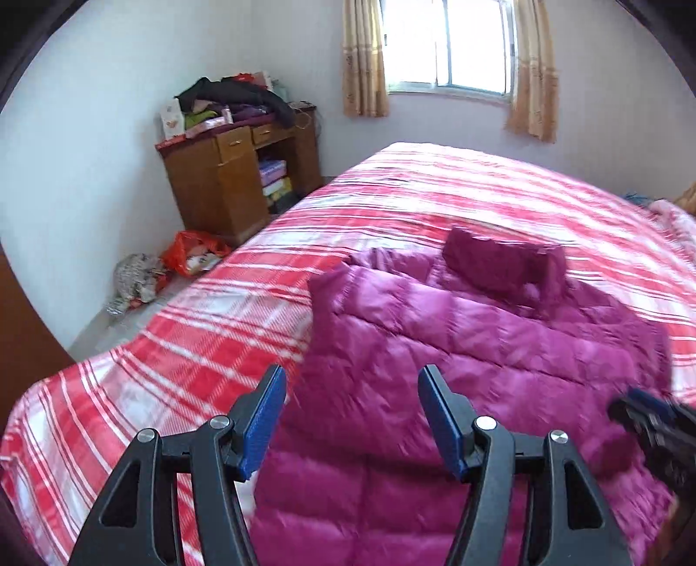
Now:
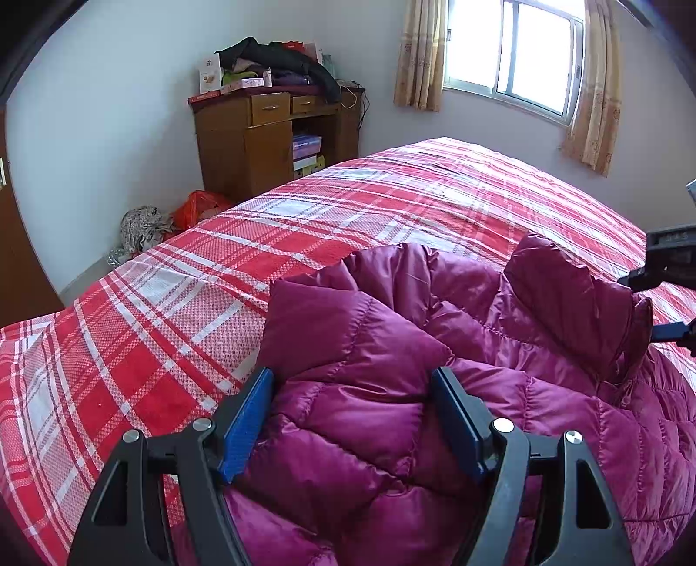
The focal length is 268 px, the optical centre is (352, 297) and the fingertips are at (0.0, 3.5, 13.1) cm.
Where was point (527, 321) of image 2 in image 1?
[455, 279]
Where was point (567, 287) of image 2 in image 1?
[476, 254]
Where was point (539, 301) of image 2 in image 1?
[462, 265]
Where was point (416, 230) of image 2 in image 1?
[380, 237]
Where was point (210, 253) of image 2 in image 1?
[249, 278]
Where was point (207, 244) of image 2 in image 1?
[243, 272]
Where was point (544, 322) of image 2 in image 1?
[467, 277]
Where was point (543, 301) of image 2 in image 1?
[463, 265]
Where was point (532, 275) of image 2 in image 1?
[457, 251]
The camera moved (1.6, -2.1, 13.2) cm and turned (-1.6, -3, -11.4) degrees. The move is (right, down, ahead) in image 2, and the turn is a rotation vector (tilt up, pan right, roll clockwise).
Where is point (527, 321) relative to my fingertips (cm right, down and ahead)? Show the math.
Same point in image 1: (455, 279)
Lens distortion: too large to triangulate
Depth ≈ 15.9 cm
Right of the camera ≈ 12.4 cm
Down from the camera ≈ 1.7 cm
From the fingertips = (right, down, depth) - fingertips = (12.4, 1.7, 15.9) - (0.0, 3.5, 13.1) = (12.4, -1.8, 2.8) cm
Would the fingertips close on that exact spot? no
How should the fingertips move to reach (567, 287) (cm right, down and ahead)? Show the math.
Same point in image 1: (476, 254)
Lens distortion: too large to triangulate
Depth ≈ 14.9 cm
Right of the camera ≈ 15.8 cm
Down from the camera ≈ -0.7 cm
From the fingertips = (right, down, depth) - fingertips = (15.8, -0.7, 14.9) - (0.0, 3.5, 13.1) = (15.8, -4.2, 1.8) cm
Would the fingertips close on that exact spot? no
